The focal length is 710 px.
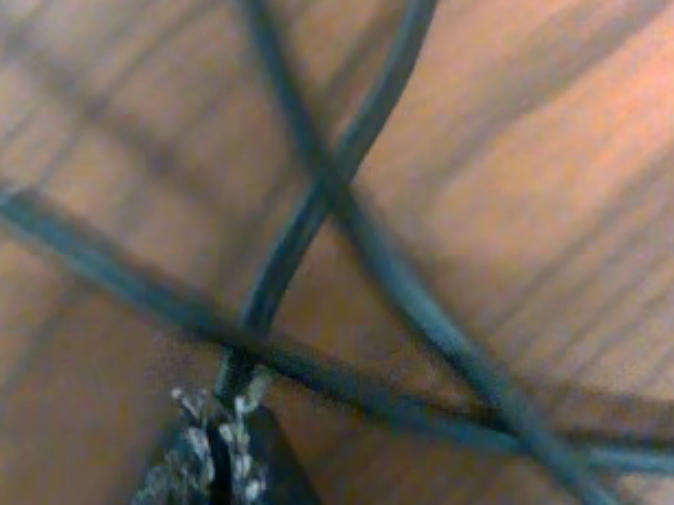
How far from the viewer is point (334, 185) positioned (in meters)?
0.113

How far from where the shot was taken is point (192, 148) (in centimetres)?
11.6

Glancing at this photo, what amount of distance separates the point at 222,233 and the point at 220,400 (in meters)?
0.026

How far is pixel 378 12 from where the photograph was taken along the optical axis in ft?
0.403

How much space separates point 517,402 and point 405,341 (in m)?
0.017

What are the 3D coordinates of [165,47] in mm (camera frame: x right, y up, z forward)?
(-30, 37, 122)

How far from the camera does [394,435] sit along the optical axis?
0.102 meters

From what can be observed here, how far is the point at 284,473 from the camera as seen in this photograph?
7.8 centimetres

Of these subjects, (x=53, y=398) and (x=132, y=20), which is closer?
(x=53, y=398)

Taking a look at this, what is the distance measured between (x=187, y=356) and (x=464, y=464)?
41mm

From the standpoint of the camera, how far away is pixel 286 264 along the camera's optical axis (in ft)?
0.360

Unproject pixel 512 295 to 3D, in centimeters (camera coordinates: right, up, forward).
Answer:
(2.4, -0.6, 10.8)

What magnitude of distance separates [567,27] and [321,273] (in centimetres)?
5.6

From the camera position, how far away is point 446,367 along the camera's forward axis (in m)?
0.105

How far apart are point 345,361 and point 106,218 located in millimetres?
45

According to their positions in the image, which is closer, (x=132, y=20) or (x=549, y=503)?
(x=549, y=503)

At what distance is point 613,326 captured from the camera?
0.106 metres

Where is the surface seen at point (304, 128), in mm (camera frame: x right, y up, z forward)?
(-6, 20, 117)

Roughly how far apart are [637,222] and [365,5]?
55 mm

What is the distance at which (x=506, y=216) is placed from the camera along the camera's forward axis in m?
0.111
